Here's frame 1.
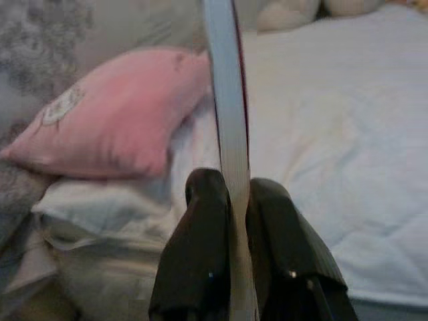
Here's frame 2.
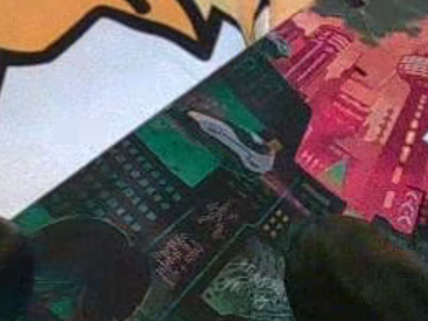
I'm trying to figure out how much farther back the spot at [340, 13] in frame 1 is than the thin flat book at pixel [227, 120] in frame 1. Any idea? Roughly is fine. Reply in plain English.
Depth difference is 94 centimeters.
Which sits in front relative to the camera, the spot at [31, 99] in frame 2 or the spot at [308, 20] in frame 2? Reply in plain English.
Pretty sure it's the spot at [31, 99] in frame 2.
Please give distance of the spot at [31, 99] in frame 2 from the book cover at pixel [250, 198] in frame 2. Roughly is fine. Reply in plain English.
Close to 6 centimeters.
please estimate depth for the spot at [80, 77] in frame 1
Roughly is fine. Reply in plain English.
58 centimeters.
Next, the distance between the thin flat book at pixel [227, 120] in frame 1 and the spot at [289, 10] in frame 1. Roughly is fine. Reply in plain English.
My estimate is 113 centimeters.
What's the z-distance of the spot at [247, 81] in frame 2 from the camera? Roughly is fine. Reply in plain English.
The depth is 19 centimeters.
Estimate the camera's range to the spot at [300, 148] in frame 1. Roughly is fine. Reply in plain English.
It's about 40 centimeters away.
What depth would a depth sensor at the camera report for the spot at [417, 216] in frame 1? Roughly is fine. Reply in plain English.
Around 28 centimeters.
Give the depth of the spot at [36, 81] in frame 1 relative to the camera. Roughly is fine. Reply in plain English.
About 51 centimeters.
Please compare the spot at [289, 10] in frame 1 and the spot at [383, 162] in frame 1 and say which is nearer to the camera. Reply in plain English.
The closer one is the spot at [383, 162] in frame 1.
